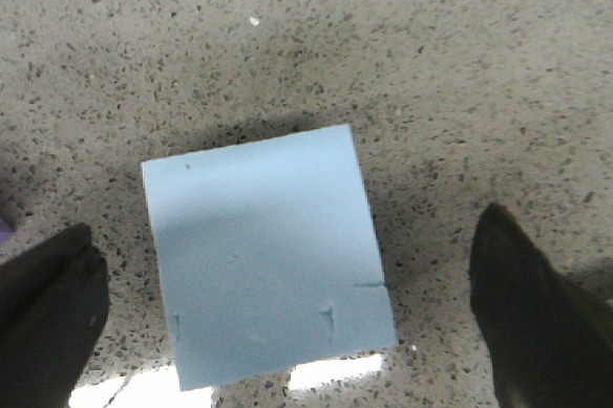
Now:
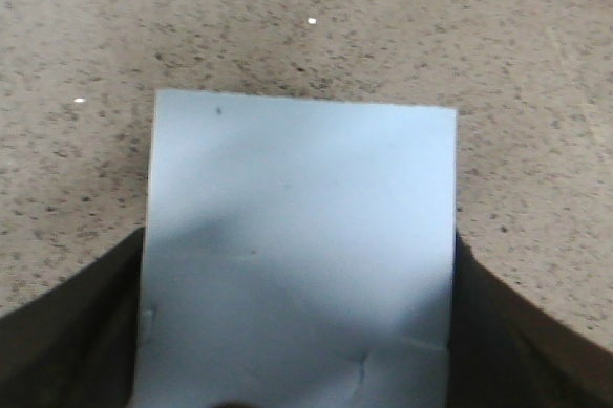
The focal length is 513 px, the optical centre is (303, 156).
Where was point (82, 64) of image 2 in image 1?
[451, 124]
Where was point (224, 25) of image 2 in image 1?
[593, 112]
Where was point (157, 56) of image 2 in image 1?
[524, 130]
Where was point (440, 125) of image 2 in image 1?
moved
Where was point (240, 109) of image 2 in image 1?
moved
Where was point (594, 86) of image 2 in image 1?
out of view
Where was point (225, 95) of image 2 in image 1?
moved
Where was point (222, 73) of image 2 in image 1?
[584, 161]
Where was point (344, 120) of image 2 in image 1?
moved
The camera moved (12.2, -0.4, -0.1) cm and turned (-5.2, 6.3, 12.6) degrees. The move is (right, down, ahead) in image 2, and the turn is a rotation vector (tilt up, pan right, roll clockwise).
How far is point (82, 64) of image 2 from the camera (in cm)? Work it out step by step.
Match in image 1: (451, 124)
Lens distortion: small
Without the rotation = (451, 124) rotated by (5.2, -6.3, -12.6) degrees = (378, 53)
Shift in x = 378 − 82 = 296 px
Pixels from centre = 378 − 303 = 75 px
Depth = (focal length × move right − pixels from centre × move ahead) ÷ shift = (513 × 12.2 − 75 × (-0.1)) ÷ 296 = (6258.6 − (-7.5)) ÷ 296 = 6266.1 ÷ 296 = 21.2 cm
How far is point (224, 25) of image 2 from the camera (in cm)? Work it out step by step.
Match in image 1: (593, 112)
Lens distortion: small
Without the rotation = (593, 112) rotated by (5.2, -6.3, -12.6) degrees = (507, 14)
Shift in x = 507 − 224 = 283 px
Pixels from centre = 507 − 303 = 204 px
Depth = (focal length × move right − pixels from centre × move ahead) ÷ shift = (513 × 12.2 − 204 × (-0.1)) ÷ 283 = (6258.6 − (-20.4)) ÷ 283 = 6279 ÷ 283 = 22.2 cm
